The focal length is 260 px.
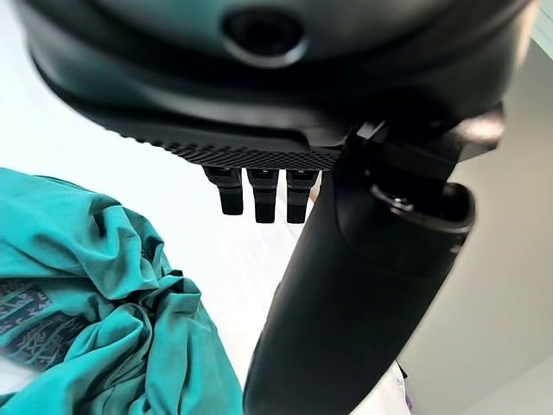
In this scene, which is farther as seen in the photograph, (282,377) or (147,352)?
(147,352)

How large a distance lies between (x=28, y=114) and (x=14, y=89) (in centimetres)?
4.1

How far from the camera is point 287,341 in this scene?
76 millimetres

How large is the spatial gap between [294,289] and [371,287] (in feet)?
0.070

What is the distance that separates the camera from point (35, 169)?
9.58 inches

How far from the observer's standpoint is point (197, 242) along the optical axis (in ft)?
1.252

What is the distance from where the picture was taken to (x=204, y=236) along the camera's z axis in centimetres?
40.9

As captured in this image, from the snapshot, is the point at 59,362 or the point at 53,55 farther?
the point at 59,362

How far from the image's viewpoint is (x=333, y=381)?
0.074 metres

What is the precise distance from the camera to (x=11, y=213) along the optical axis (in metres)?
0.163

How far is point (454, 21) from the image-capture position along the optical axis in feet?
0.134

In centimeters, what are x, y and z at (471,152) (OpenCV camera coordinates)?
(4.2, -1.5, 6.0)

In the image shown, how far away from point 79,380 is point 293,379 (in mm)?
143

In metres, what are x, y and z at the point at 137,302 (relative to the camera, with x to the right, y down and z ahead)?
(-0.109, 0.061, 0.190)

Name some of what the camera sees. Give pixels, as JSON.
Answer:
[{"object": "teal garment", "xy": [95, 294]}]

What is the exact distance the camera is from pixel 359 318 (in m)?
0.066

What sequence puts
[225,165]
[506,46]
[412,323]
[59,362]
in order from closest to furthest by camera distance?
1. [506,46]
2. [412,323]
3. [225,165]
4. [59,362]

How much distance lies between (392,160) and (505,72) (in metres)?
0.025
